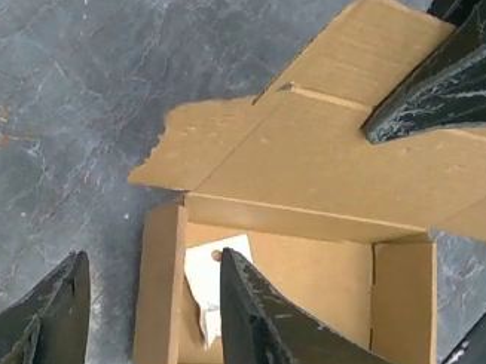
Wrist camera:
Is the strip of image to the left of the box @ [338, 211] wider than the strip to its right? Yes.
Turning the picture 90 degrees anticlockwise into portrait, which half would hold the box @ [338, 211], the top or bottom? Top.
